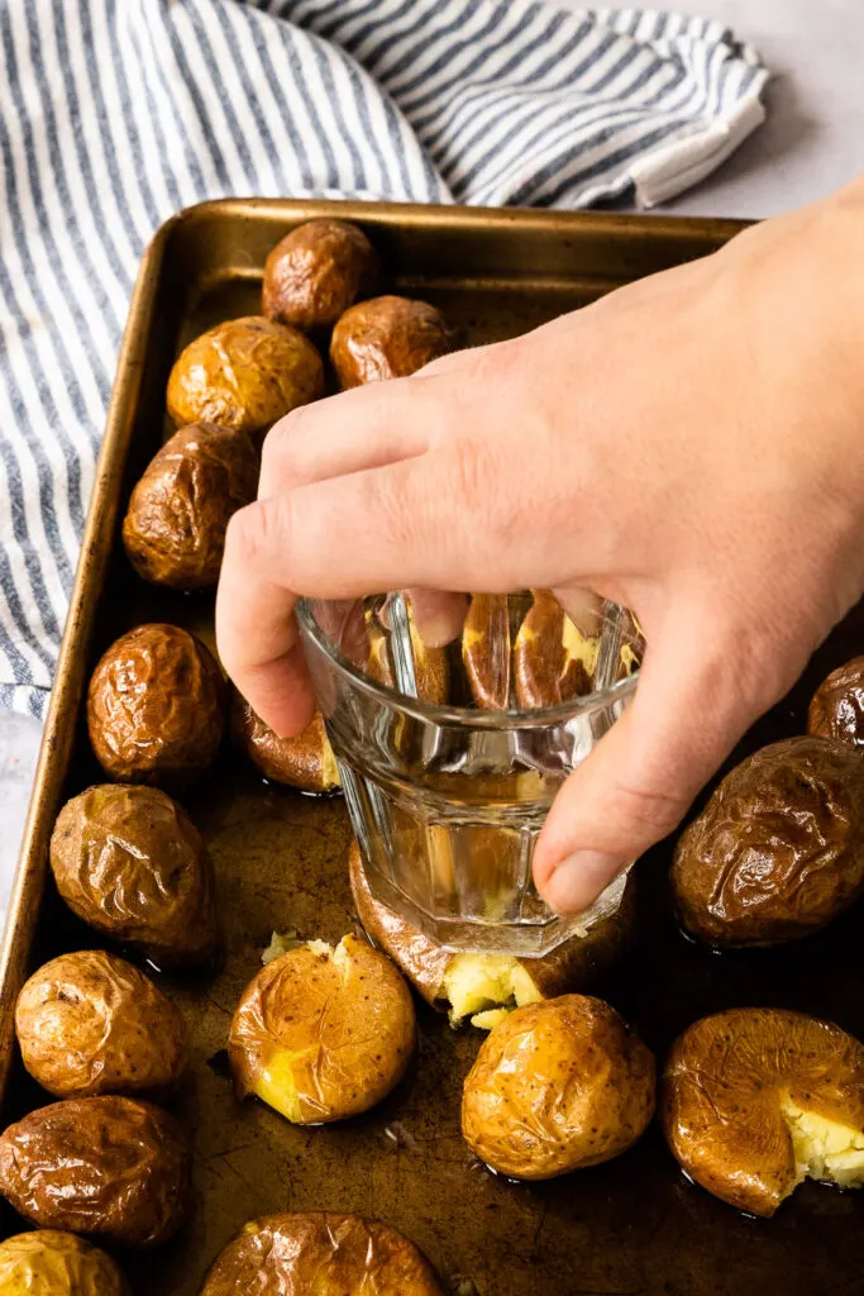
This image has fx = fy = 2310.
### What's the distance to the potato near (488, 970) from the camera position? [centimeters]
From the lens, the potato near (488, 970) is about 59.2 centimeters away.

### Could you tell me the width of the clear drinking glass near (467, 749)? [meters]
The clear drinking glass near (467, 749) measures 0.092 meters across.

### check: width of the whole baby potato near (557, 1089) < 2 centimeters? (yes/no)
no

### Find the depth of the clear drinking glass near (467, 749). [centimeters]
The distance between the lens and the clear drinking glass near (467, 749) is 55.5 centimeters.

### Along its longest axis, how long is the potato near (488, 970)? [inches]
In real life, the potato near (488, 970) is about 2.5 inches long.

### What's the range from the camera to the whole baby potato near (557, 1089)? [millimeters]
The estimated depth of the whole baby potato near (557, 1089) from the camera is 547 millimeters.

